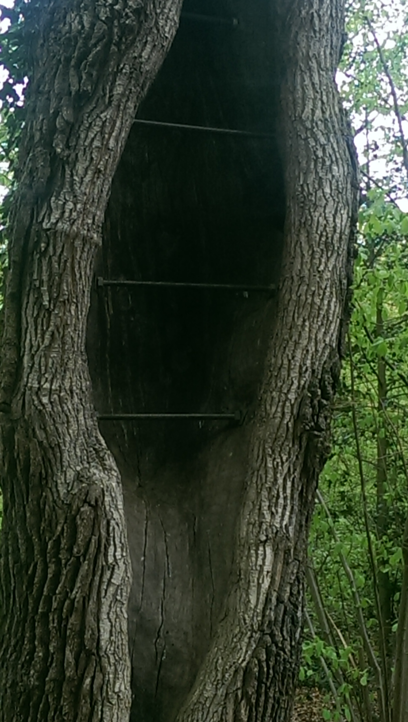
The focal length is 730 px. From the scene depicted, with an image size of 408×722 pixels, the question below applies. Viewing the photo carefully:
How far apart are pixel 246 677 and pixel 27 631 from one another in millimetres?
585

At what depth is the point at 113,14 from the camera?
6.41 feet

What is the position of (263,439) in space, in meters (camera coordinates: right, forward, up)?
(0.17, 2.08, -0.22)

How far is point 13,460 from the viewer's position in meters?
1.86

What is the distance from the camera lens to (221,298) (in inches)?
99.8

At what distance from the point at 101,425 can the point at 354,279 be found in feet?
4.61

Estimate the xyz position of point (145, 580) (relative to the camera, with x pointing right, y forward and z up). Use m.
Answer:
(-0.18, 2.31, -0.69)

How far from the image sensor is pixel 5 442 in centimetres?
187

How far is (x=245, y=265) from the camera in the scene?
2.49 meters

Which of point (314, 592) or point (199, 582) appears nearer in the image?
point (199, 582)

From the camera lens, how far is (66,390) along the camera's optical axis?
184 centimetres

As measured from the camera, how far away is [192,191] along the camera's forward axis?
2611 millimetres

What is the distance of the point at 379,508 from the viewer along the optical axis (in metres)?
4.87

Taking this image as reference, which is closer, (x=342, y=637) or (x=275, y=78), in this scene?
(x=275, y=78)

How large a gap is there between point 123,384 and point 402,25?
121 inches

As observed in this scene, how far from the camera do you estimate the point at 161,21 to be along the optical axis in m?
2.04

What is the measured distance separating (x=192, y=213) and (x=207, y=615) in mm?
1347

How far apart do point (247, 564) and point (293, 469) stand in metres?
0.29

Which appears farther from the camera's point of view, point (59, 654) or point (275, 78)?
point (275, 78)

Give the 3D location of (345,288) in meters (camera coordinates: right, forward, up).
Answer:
(0.43, 2.23, 0.22)

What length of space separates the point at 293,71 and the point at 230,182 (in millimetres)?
442

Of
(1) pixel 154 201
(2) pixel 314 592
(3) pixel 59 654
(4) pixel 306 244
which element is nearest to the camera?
(3) pixel 59 654

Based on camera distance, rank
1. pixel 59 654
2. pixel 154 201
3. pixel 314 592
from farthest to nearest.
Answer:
pixel 314 592
pixel 154 201
pixel 59 654
